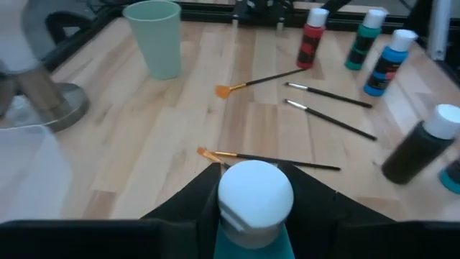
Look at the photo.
[request] For the white cap near (441, 125) to come late in a sideways sweep across the picture, which side should the sweep start on, right or left?
[reply] left
[request] If the green bottle near (369, 29) and the white cap near (441, 125) were lined up directly in front of the lens without changing how far each is from it, which would stay fully visible, the green bottle near (369, 29) or the white cap near (441, 125)?
[reply] the white cap
[request] With a depth crop keeping only points farther than some threshold, which of the green bottle near (369, 29) or the white cap near (441, 125) could be kept while the other is removed?
[reply] the green bottle
